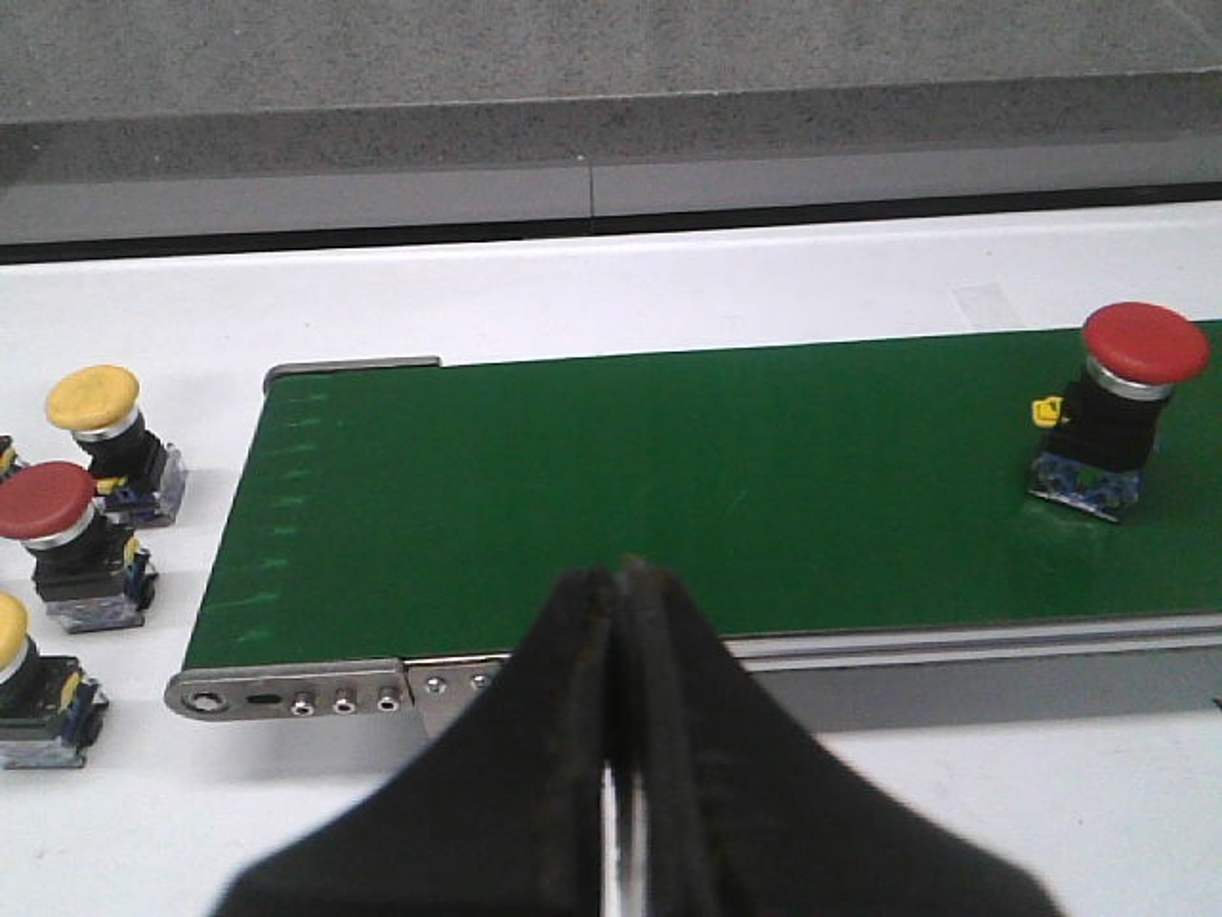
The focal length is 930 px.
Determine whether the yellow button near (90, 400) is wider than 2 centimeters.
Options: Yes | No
Yes
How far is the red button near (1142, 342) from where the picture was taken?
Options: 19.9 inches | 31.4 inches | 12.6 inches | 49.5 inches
12.6 inches
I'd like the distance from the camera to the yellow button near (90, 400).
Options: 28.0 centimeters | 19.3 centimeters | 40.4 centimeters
40.4 centimeters
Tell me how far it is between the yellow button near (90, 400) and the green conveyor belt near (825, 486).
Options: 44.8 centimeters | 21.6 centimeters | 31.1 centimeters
31.1 centimeters
